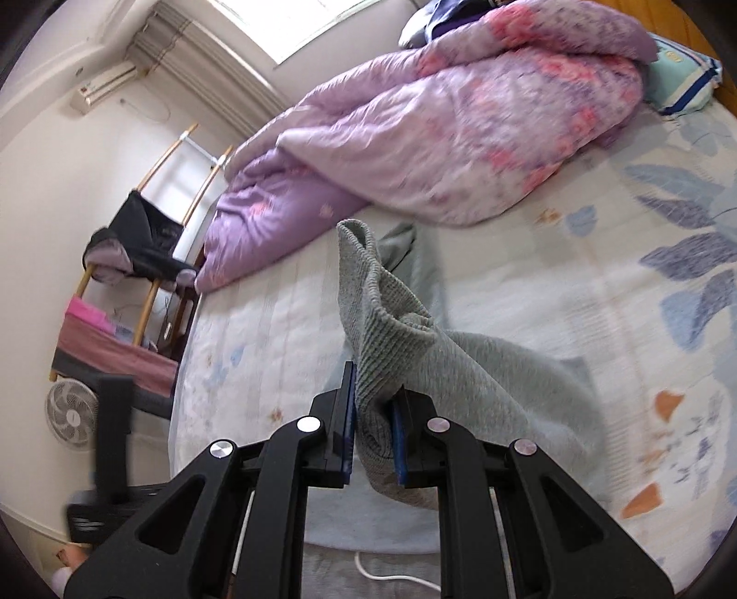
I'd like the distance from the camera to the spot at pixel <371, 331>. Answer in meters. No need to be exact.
approximately 0.09 meters
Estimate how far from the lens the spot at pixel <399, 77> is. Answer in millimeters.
approximately 618 millimeters
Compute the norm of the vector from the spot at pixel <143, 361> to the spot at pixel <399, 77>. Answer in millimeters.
approximately 1722 millimeters
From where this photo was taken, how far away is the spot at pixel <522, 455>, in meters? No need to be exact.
approximately 0.06 meters
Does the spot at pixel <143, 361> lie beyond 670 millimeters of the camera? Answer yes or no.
yes
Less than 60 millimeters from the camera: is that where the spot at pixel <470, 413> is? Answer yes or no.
no
